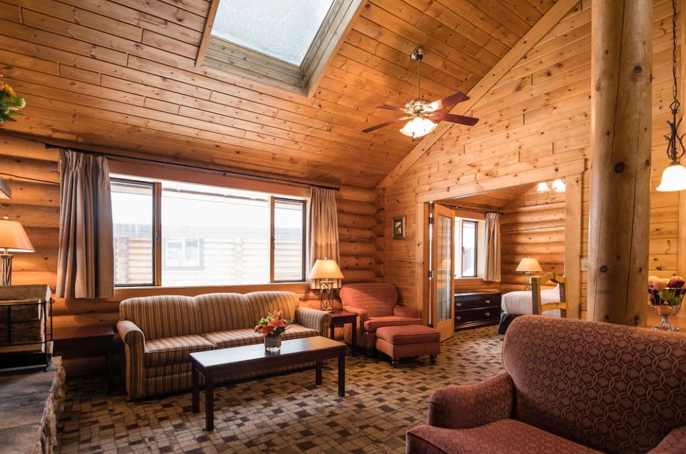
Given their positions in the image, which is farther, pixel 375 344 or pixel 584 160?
pixel 375 344

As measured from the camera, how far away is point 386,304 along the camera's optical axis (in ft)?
18.2

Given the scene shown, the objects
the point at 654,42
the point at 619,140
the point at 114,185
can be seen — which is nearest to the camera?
the point at 619,140

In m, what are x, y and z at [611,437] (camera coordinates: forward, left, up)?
(1.64, -1.16, -0.90)

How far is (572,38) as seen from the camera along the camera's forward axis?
12.7ft

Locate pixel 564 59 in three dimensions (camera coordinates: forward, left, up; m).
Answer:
(3.95, -2.30, 1.74)

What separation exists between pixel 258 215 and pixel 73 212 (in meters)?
2.17

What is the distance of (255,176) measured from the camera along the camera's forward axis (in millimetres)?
5060

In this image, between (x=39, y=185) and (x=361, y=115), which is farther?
(x=361, y=115)

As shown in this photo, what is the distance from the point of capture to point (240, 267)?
517 centimetres

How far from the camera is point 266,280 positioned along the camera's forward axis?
5323 millimetres

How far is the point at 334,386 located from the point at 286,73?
332 centimetres

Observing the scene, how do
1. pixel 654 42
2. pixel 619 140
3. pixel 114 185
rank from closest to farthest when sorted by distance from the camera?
1. pixel 619 140
2. pixel 654 42
3. pixel 114 185

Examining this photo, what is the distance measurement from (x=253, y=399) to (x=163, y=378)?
824mm

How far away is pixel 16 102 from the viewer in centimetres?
192

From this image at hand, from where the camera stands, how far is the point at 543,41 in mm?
4127

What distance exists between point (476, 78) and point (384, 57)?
4.50ft

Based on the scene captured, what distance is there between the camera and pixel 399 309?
5405 mm

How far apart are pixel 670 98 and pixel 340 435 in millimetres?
3925

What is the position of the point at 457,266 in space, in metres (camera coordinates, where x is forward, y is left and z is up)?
(7.90, -2.39, -0.82)

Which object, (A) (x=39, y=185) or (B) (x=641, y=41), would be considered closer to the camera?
(B) (x=641, y=41)

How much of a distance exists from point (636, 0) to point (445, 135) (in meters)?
3.24

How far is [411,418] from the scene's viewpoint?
119 inches
